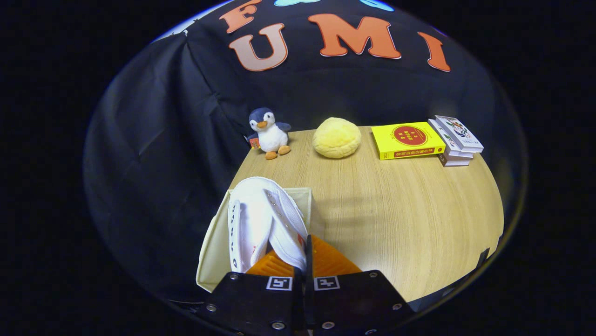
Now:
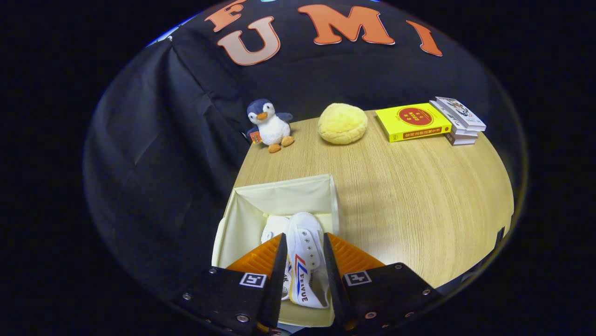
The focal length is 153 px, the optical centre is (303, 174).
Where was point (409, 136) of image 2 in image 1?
[400, 155]
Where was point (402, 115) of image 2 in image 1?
[397, 134]
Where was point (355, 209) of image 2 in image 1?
[336, 222]
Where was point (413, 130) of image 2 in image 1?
[405, 149]
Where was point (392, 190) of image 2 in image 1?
[374, 206]
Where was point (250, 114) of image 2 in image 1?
[251, 121]
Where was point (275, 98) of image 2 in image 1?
[279, 106]
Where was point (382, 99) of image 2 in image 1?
[382, 114]
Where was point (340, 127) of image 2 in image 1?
[332, 142]
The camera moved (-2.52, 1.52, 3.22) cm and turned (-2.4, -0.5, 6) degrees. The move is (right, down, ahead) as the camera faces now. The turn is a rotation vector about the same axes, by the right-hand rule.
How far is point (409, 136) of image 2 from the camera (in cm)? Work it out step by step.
Match in image 1: (400, 155)
Lens distortion: too large to triangulate
Estimated depth ~ 40.0 cm
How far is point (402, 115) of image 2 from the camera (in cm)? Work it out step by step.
Match in image 1: (397, 134)
Lens distortion: too large to triangulate
Estimated depth ~ 43.3 cm
